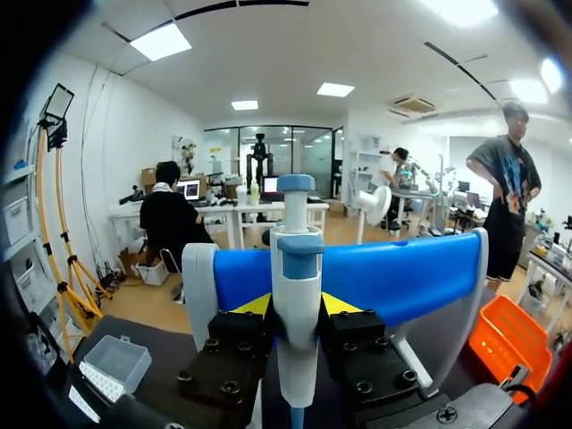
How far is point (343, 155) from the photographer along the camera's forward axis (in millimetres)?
4587

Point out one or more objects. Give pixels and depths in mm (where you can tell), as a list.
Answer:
- orange bin [509,345]
- clear tip box [113,365]
- pipette [297,294]: 82 mm
- blue stand [403,276]: 121 mm

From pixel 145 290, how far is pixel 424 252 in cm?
219.9

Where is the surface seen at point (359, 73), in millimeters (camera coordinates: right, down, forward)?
(998, -2316, 2119)

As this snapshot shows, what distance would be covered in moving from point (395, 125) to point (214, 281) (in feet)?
18.022

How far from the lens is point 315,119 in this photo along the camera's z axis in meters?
5.123

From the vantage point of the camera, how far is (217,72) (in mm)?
2058

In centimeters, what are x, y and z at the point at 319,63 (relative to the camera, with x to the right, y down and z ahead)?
(34.7, -227.9, 195.3)

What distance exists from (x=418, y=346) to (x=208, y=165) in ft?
19.555

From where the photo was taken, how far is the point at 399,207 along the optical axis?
2688 mm

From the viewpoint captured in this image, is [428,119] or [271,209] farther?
[428,119]

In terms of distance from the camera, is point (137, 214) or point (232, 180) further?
point (232, 180)

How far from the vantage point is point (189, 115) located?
3.716 metres

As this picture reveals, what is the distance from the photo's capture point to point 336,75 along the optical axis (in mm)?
2306

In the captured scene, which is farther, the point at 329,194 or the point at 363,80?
the point at 329,194

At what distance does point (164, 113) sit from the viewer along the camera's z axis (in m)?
2.544

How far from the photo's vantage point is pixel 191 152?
4134mm

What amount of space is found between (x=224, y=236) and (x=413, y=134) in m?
5.335
